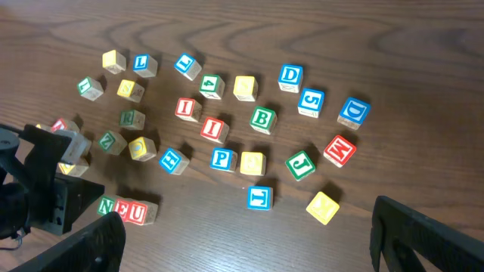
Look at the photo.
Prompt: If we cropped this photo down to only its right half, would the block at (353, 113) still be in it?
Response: yes

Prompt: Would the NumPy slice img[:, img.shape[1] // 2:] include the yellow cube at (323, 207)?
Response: yes

